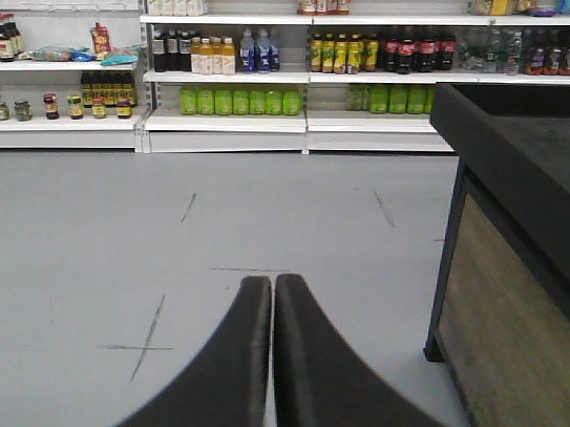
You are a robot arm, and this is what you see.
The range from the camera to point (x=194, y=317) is one hundred fifty-nine centimetres.
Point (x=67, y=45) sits two hundred ninety-six centimetres from the camera.
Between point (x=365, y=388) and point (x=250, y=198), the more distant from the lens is point (x=250, y=198).
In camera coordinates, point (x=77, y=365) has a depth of one hundred thirty-nine centimetres.
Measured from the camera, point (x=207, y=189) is two hundred forty-one centimetres away.
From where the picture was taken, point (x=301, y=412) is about seven centimetres away.
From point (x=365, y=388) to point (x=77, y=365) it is one hundred forty-eight centimetres.
